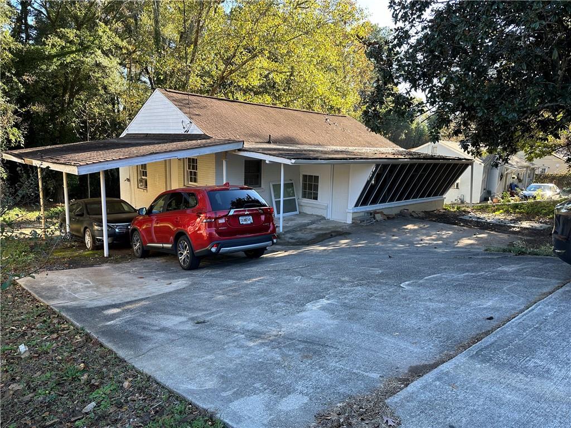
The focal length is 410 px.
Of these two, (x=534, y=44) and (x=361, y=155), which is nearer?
(x=534, y=44)

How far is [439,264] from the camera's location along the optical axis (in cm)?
847

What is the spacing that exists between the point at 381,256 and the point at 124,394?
7.26 metres

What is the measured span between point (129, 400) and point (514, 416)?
3.23m

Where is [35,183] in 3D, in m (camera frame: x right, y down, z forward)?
(-3.01, -0.37, 4.91)

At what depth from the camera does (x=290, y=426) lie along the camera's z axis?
3.15 meters

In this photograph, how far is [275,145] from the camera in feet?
52.0

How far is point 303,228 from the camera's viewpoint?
48.6ft

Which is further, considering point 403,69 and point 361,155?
point 361,155

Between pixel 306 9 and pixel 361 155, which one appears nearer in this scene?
pixel 361 155

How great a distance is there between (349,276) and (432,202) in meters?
13.4

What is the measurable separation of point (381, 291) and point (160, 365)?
11.8 feet

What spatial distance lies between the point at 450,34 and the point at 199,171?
31.0ft

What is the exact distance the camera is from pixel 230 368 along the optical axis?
13.5ft

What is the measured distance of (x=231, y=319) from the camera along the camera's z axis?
18.2 feet

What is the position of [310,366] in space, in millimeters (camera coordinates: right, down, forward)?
(247, 1520, 4062)

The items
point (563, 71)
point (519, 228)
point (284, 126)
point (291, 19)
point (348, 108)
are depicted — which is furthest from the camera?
point (348, 108)

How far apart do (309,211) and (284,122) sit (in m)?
4.80

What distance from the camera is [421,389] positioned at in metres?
3.49

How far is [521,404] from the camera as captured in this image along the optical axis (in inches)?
128

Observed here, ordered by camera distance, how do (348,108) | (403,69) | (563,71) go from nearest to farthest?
(563,71), (403,69), (348,108)

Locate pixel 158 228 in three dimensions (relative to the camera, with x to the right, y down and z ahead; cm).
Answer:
(-318, 37, 1020)

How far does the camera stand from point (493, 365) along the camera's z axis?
3.84m
